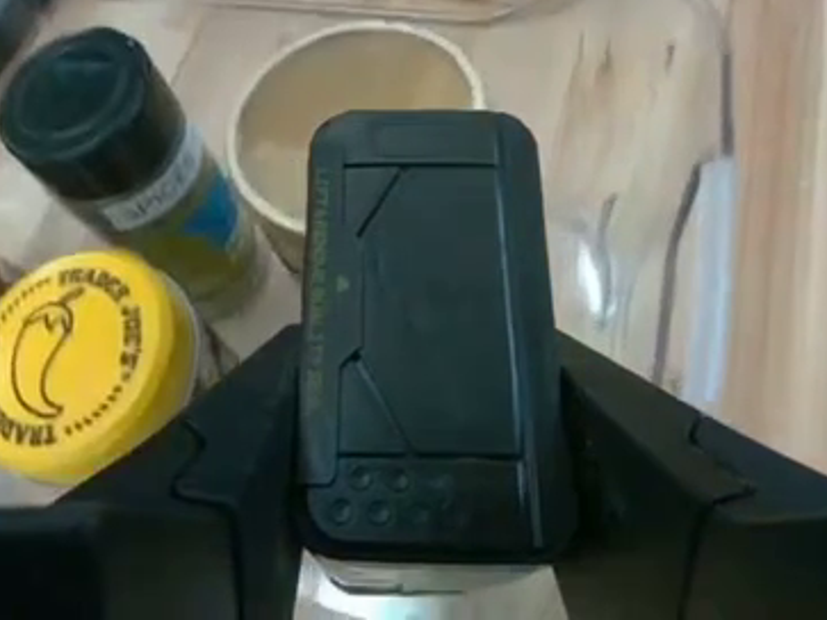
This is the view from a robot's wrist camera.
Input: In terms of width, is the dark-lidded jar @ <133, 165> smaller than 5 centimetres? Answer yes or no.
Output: yes
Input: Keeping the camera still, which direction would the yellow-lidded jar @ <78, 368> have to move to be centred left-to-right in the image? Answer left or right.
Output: right
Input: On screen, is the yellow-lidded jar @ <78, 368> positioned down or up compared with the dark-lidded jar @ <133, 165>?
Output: down
